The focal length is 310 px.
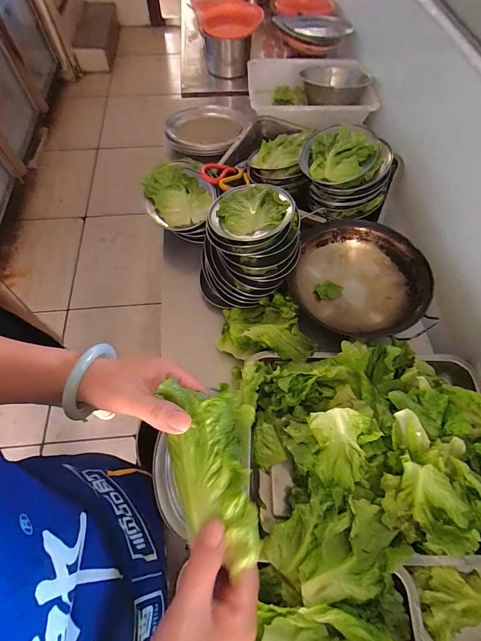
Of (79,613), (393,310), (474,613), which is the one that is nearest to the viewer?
(79,613)

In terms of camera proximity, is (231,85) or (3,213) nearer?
(231,85)

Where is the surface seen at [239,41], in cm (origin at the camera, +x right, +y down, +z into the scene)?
(-0.3, -83.4, 93.6)

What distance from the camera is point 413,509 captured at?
40.4 cm

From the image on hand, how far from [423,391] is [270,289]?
11.30 inches

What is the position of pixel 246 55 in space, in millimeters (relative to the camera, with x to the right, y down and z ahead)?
(18, -828, 978)

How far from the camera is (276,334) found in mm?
533

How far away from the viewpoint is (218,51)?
98.1 centimetres

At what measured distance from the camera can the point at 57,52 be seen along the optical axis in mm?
1932

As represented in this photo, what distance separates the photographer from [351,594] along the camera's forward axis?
355 mm

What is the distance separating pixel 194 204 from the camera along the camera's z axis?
2.176 feet

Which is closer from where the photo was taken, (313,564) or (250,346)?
(313,564)

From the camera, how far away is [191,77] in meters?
1.09

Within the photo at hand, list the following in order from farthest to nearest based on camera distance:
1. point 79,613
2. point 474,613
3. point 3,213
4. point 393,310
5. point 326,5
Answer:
point 3,213, point 326,5, point 393,310, point 474,613, point 79,613

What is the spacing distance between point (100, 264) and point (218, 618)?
68.04 inches

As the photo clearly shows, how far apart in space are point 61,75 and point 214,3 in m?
1.74

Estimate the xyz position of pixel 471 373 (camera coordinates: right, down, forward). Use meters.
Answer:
(0.383, 0.088, 0.519)

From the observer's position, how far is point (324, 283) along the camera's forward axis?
0.64 metres

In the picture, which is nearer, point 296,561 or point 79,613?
point 79,613

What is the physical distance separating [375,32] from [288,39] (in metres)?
0.24

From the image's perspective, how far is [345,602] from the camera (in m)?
0.36

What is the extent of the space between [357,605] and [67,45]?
9.780 ft

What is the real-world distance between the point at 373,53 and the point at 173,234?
82.5 cm
